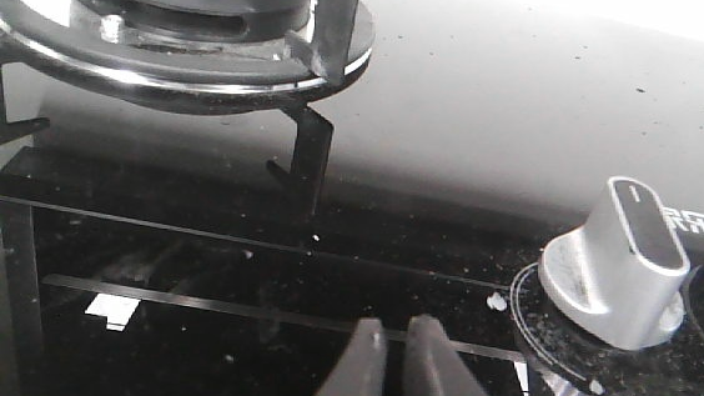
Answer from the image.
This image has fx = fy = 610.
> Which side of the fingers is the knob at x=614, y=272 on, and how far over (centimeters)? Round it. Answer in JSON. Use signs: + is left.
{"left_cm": -6}
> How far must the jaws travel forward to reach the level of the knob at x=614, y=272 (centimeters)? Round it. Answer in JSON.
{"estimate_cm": 5}
